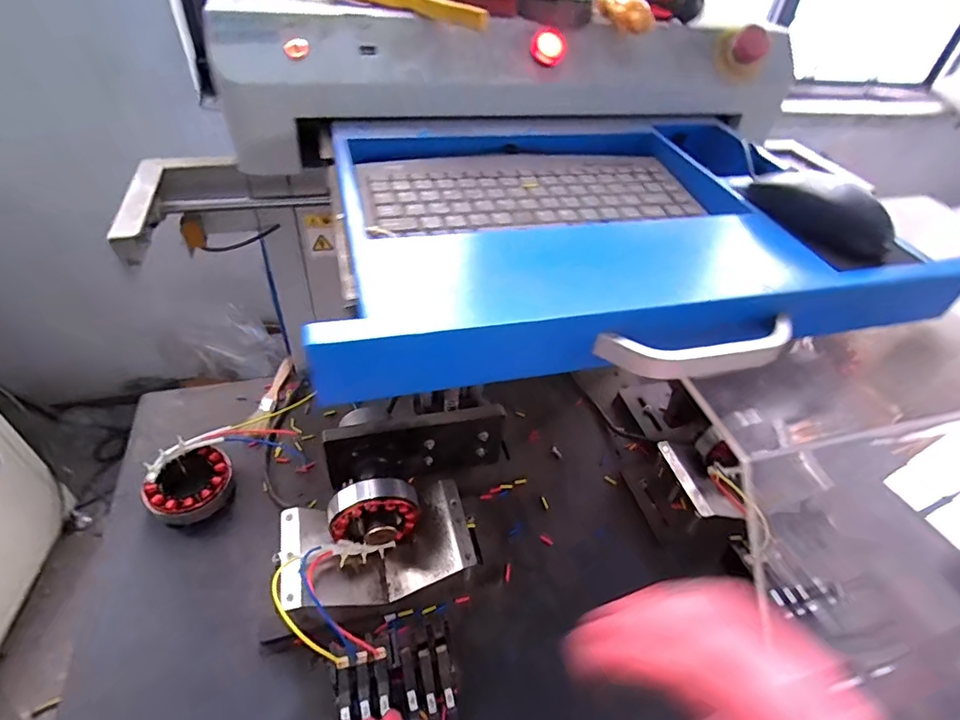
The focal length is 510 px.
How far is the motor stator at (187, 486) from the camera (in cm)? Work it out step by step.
Opposite edges: (140, 486), (234, 486)
Physical span ≈ 10.7 cm
Apparent span = 234 − 140 = 94 px
Depth = focal length × physical span ÷ apparent span = 510 × 10.7 ÷ 94 = 58.1 cm
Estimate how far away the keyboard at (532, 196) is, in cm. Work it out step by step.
Opposite edges: (363, 201), (677, 180)
Physical span ≈ 28.1 cm
Apparent span = √((677 − 363)² + (201 − 180)²) = 315 px
Depth = focal length × physical span ÷ apparent span = 510 × 28.1 ÷ 315 = 45.5 cm
